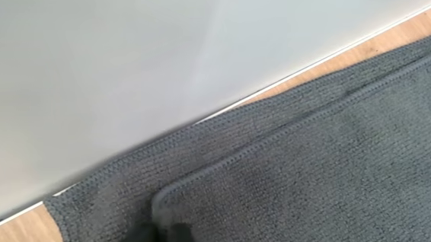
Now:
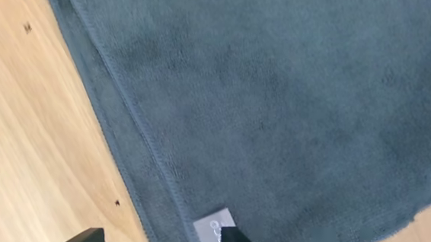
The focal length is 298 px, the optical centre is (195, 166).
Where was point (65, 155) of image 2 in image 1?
out of view
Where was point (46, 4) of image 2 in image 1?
out of view
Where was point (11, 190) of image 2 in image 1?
out of view
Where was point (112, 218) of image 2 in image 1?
out of view
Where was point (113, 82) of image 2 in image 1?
out of view
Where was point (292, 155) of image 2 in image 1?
out of view
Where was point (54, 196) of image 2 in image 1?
out of view
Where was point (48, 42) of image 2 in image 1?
out of view
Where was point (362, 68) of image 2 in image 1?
out of view
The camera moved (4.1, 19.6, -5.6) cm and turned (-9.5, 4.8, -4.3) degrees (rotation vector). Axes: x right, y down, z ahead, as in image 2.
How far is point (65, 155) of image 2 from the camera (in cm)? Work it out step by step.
Match in image 1: out of view, so can't triangulate
Depth by eye ~ 17.9 cm
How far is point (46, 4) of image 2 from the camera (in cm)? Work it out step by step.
Match in image 1: out of view, so can't triangulate
Depth by eye ~ 17.9 cm
